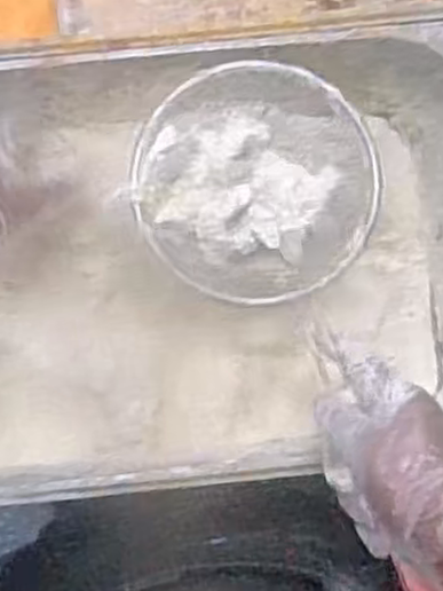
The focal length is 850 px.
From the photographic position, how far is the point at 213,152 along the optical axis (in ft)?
2.010

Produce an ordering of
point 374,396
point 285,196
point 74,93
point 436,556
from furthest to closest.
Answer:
point 74,93
point 285,196
point 374,396
point 436,556

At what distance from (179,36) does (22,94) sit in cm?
14.3

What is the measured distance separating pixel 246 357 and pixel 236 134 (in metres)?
0.203

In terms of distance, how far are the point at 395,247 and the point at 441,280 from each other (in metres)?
0.053

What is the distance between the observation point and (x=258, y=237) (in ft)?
1.940

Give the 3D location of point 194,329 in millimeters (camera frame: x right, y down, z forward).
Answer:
(-23, 28, 716)

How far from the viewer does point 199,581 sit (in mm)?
497

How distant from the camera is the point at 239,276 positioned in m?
0.618

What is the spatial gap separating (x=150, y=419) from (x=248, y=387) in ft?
0.285

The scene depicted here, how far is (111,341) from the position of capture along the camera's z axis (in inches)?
27.83

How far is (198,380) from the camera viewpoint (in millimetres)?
715

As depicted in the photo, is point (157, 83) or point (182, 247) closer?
point (182, 247)

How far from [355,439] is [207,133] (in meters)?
0.237

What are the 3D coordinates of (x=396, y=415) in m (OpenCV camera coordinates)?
(0.109, 0.074, 0.544)

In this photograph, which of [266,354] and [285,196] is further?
[266,354]

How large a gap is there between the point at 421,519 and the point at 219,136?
290 mm

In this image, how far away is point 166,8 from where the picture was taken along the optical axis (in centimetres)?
71.2

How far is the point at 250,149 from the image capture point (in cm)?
60.8

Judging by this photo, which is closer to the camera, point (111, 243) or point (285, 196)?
point (285, 196)

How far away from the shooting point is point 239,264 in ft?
2.026

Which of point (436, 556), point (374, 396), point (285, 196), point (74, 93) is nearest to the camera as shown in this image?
point (436, 556)

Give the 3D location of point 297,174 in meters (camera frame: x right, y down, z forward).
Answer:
(0.055, -0.089, 0.622)
